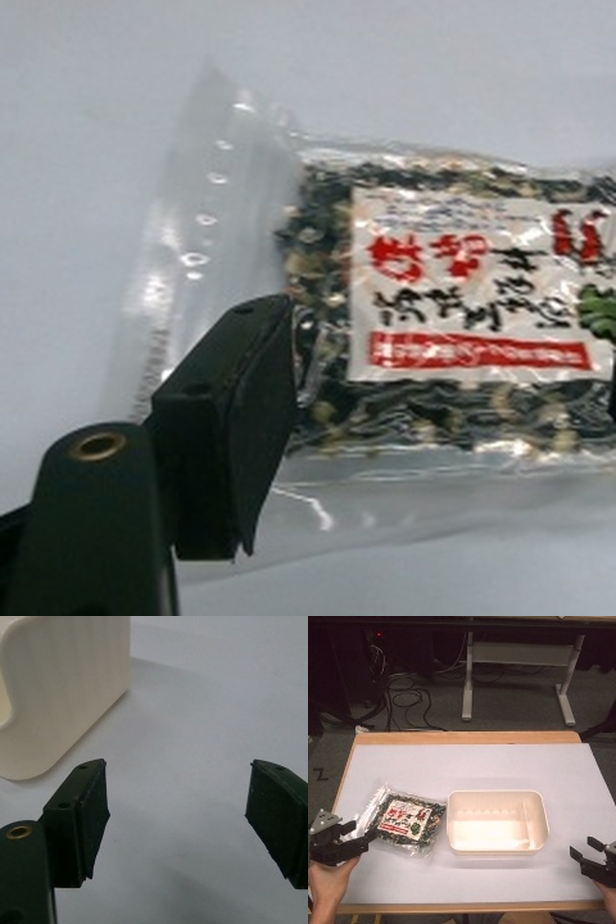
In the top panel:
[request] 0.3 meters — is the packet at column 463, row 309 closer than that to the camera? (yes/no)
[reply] yes
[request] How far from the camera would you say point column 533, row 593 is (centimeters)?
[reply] Maybe 16.3 centimeters.
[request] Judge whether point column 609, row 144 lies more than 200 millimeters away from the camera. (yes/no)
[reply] yes
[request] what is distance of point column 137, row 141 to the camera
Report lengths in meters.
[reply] Somewhere near 0.274 meters.
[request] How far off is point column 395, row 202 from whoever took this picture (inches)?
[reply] The depth is 9.5 inches.
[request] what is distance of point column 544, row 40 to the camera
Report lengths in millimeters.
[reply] About 359 millimeters from the camera.
